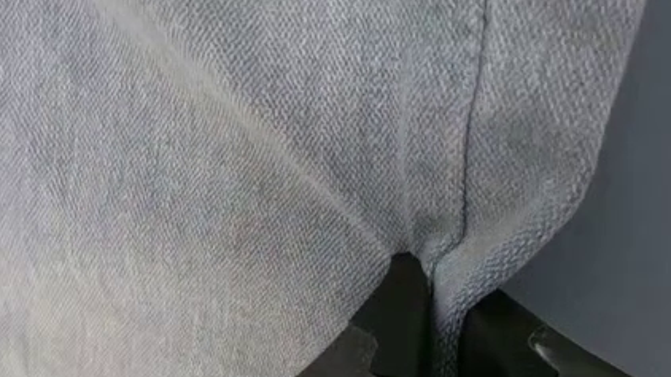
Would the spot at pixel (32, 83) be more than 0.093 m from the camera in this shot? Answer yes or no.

Yes

